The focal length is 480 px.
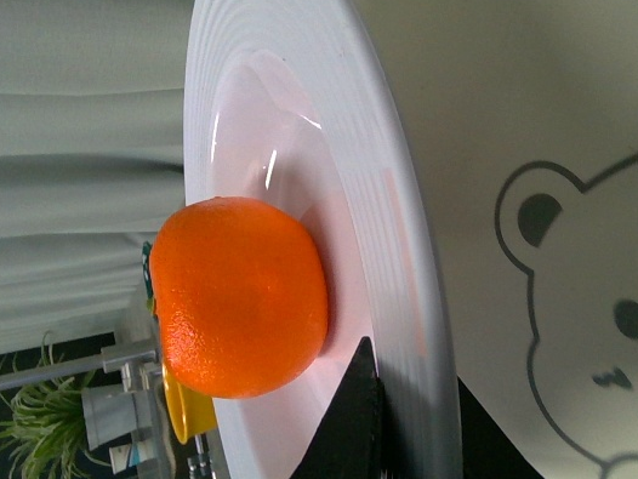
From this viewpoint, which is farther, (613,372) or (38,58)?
(38,58)

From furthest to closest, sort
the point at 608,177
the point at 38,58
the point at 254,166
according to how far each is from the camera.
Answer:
the point at 38,58 → the point at 254,166 → the point at 608,177

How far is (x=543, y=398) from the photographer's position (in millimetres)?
145

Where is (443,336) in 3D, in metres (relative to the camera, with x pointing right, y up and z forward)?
(0.017, -0.013, 0.064)

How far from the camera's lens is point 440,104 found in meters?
0.168

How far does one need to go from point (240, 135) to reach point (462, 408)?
0.145 m

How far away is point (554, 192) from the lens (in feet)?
0.435

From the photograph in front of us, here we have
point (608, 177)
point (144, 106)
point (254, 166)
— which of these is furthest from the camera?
point (144, 106)

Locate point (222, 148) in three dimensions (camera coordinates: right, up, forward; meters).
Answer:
(-0.040, 0.038, 0.202)

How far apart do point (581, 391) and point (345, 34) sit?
12.0 centimetres

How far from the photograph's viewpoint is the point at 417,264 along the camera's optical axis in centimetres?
6.4

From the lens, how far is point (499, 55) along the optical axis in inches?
5.66

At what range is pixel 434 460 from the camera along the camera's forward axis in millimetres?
65

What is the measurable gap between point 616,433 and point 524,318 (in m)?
0.039

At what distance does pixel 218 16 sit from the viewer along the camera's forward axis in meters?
0.154

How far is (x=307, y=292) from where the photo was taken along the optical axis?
0.157 metres

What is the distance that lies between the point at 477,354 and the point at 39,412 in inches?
56.86

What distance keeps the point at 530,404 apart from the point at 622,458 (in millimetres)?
30

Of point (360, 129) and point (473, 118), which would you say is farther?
point (473, 118)

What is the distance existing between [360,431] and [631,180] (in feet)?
0.304

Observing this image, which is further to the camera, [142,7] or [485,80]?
[142,7]

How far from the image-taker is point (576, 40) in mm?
121

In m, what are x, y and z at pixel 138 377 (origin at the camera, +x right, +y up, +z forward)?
(-0.321, -0.247, 0.873)
